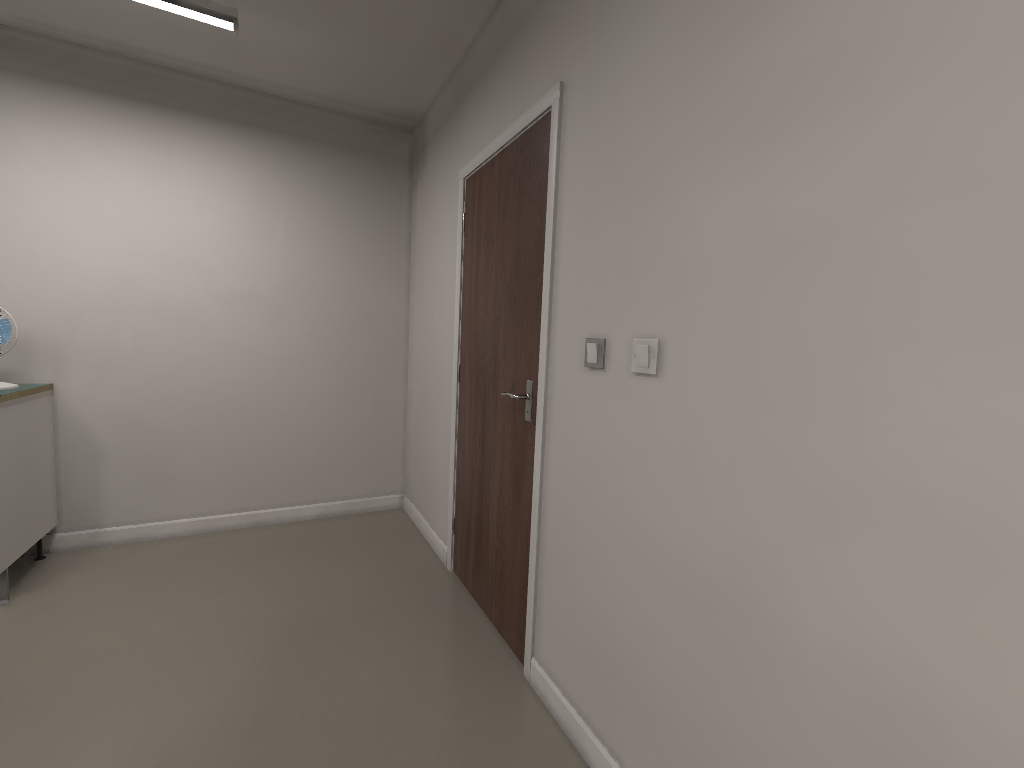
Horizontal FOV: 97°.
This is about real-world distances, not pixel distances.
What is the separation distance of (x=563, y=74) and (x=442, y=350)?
4.730 feet

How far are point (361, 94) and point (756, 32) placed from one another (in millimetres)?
2404

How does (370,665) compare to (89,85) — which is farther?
(89,85)

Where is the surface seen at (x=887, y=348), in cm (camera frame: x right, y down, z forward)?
(56.4, -5.3, 67.5)

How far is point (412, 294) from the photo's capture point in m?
3.055

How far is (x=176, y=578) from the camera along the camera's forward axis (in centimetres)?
218.9

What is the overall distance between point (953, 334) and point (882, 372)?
0.095 m

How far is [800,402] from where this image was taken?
78.8 cm

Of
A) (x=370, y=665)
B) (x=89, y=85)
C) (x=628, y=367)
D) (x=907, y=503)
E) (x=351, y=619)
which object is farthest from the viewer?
(x=89, y=85)

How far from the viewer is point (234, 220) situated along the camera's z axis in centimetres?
261.1

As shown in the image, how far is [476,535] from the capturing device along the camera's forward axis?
6.832 feet

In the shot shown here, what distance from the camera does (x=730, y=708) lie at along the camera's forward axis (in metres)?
0.911

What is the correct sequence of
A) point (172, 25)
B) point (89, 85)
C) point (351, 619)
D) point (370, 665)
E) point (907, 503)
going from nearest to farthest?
1. point (907, 503)
2. point (370, 665)
3. point (351, 619)
4. point (172, 25)
5. point (89, 85)

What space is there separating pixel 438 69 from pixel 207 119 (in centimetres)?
133.9

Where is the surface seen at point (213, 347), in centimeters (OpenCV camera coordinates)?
(-174.3, -21.3, 262.6)

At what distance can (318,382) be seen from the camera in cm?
290.5

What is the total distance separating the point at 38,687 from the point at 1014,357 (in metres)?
2.612

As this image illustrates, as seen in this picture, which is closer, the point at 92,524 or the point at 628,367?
the point at 628,367

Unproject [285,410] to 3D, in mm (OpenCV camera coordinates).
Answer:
(-1427, 167, 2833)

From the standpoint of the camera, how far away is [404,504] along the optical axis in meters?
3.205

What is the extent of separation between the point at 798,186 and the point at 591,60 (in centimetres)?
83.5

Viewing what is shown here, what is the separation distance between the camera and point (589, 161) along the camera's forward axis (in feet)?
4.327

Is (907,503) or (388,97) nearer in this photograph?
(907,503)
